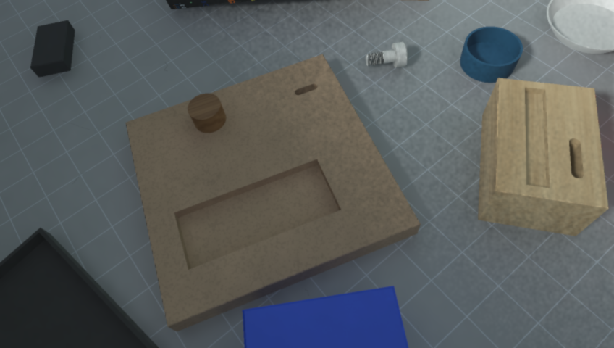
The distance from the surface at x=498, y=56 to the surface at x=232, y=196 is 23.3 centimeters.
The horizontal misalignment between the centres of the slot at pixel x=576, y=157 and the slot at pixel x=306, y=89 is 18.0 centimeters.
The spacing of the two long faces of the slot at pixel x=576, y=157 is 0.7 centimeters.
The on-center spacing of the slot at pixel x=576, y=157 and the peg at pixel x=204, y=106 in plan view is 23.8 centimeters.
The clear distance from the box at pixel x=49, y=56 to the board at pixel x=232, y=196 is 10.2 centimeters.
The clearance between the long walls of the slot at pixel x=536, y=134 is 1.2 centimeters.
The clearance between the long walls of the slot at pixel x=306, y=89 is 0.6 centimeters.
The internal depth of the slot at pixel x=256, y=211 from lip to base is 0.8 centimeters.
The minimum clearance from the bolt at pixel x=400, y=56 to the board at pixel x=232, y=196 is 3.0 centimeters.
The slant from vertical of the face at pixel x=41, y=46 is 90 deg.
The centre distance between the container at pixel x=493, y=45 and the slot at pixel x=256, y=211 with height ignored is 21.8 centimeters.
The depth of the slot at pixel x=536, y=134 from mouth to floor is 0.5 centimeters.
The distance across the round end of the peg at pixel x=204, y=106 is 2.4 centimeters.
